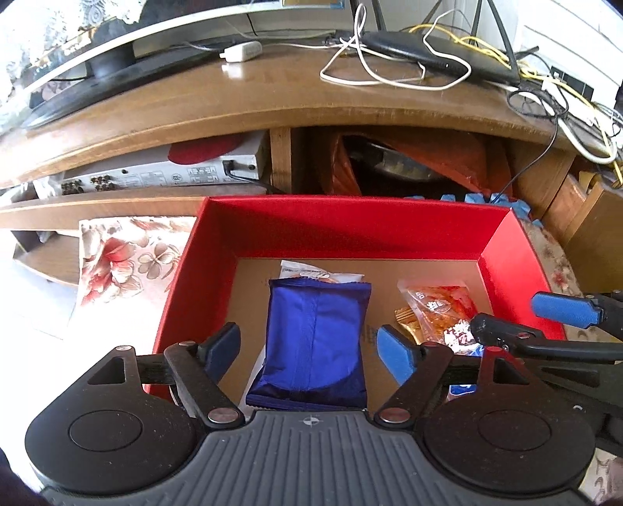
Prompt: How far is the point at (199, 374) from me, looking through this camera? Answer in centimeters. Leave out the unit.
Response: 7.7

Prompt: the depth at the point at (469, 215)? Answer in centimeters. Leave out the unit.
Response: 23.3

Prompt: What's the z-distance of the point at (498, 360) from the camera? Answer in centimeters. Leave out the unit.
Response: 7.8

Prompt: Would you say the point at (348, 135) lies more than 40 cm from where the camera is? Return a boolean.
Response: false

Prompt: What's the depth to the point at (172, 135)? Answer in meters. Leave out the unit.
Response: 0.211

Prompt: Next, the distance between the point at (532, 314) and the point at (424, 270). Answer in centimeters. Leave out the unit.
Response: 11.3

